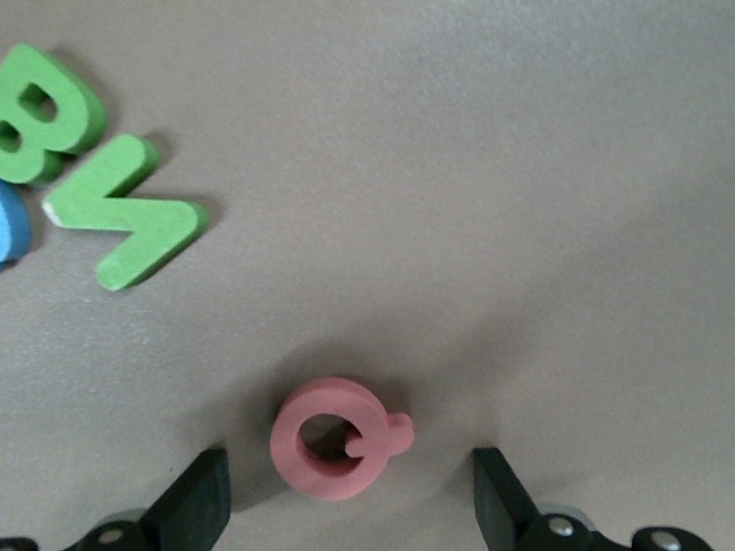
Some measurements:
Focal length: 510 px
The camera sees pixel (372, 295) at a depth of 13.7cm.
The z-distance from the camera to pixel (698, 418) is 13.9cm.
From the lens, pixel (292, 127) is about 13.2cm away.
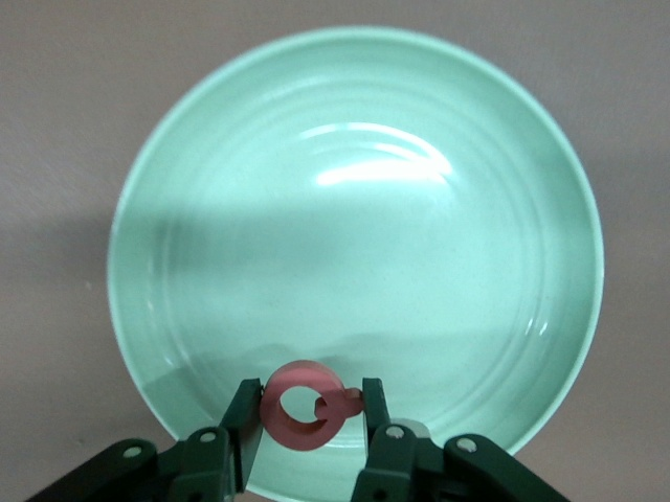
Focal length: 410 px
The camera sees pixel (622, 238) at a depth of 18.6cm.
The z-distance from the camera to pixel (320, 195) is 17.5cm.
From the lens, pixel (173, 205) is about 16.9cm away.
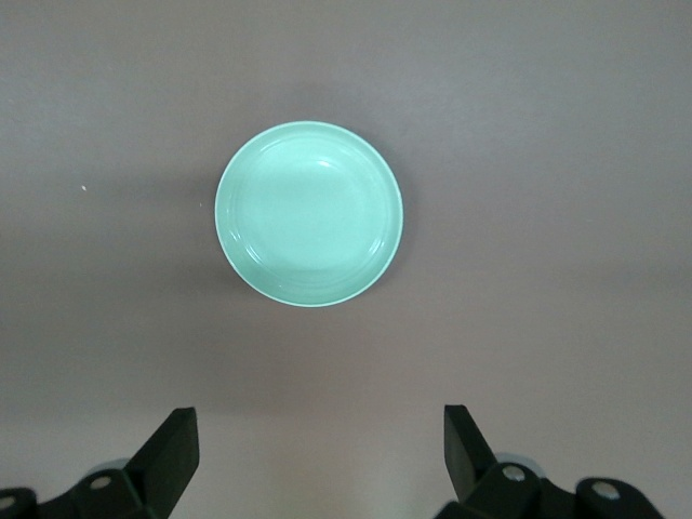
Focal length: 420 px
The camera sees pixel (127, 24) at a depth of 41.9cm.
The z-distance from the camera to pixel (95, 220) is 47.2cm.
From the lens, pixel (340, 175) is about 45.0cm away.
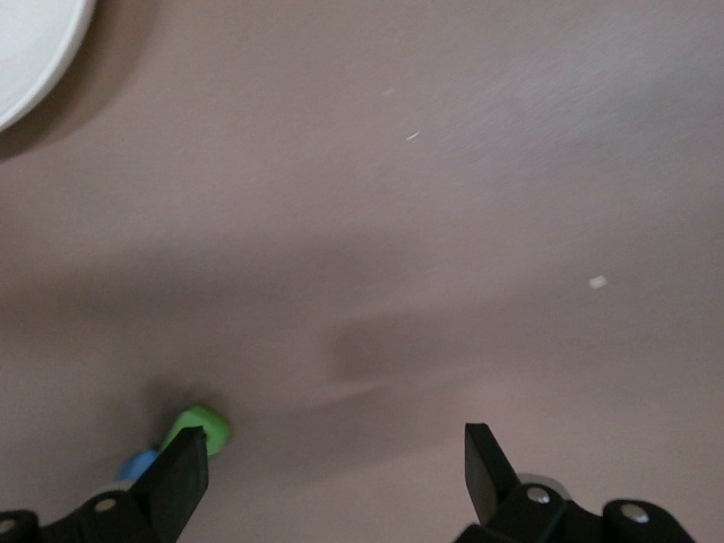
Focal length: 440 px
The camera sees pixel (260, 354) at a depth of 21.6cm.
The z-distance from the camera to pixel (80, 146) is 20.4cm.
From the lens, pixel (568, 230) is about 20.0cm away.
